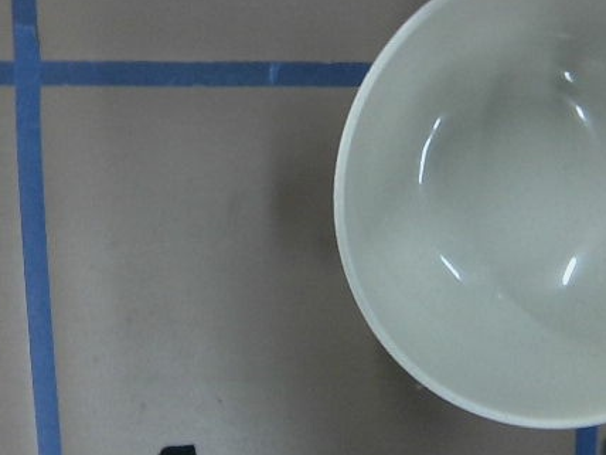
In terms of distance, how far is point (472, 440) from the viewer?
0.953 ft

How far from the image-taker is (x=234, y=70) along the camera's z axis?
0.874ft

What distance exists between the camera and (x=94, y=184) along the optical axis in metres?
0.274

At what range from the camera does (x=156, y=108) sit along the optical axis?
0.269 m

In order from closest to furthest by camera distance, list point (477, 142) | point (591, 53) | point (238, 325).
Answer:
point (591, 53)
point (477, 142)
point (238, 325)

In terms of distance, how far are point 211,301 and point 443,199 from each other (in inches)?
4.19

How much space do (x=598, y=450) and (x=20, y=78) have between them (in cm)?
29.5

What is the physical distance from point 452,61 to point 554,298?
0.106 metres

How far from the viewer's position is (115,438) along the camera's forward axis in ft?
0.952

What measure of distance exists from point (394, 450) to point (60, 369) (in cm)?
14.9

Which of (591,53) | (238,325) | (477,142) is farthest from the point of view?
(238,325)

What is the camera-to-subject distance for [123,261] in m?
0.279

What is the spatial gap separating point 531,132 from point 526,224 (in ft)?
0.126

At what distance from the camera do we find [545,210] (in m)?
0.267

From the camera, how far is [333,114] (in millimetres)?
269

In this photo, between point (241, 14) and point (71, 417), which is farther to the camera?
point (71, 417)

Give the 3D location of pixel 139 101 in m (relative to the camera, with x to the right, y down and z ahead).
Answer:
(-0.066, -0.051, 0.269)

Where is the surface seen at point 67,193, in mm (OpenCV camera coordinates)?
(-96, -14, 275)

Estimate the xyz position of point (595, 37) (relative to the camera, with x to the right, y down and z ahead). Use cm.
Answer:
(10.4, -6.8, 22.7)

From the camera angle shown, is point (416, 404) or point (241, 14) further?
point (416, 404)

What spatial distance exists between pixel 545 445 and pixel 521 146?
13.6 centimetres

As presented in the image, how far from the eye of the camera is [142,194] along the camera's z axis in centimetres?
27.5

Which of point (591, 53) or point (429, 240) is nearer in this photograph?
point (591, 53)
